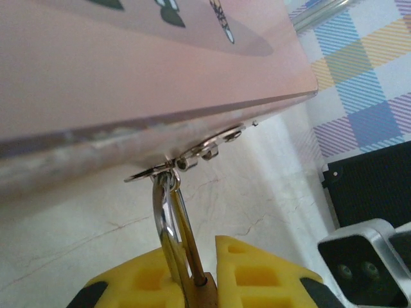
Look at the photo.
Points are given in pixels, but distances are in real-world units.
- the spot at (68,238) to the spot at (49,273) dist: 0.5 inches
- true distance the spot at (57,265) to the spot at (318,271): 12.9 inches
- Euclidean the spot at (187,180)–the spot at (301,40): 28.2 inches
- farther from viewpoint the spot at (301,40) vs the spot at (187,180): the spot at (301,40)
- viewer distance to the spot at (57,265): 3.7 inches
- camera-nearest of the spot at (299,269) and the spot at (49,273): the spot at (299,269)
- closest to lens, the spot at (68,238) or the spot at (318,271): the spot at (68,238)
